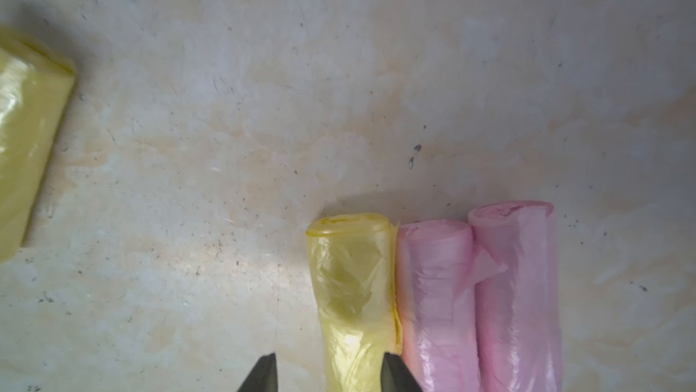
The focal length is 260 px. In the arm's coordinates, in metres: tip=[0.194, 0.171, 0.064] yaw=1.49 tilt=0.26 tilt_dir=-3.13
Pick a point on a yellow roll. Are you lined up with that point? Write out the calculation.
Yellow roll: at (352, 315)
Spot straight below the gripper: (334, 314)
Offset right in the picture: about 0.008 m
Offset up in the picture: about 0.000 m
Picture right, in the arm's axes = (cos(yaw), sin(yaw)) = (cos(1.49), sin(1.49)) = (0.081, 0.997)
Picture up, in the arm's axes = (-sin(yaw), cos(yaw)) = (-0.997, 0.081)
Move = offset right * picture right + offset up * picture up = 0.008 * (0.081, 0.997) + 0.000 * (-0.997, 0.081) = (0.001, 0.008) m
Goal = tip + move = (0.194, 0.171) + (0.001, 0.008) = (0.195, 0.179) m
Distance to move = sqrt(0.001^2 + 0.008^2) = 0.008 m
Lined up (within 0.02 m)? 0.008 < 0.02, so yes
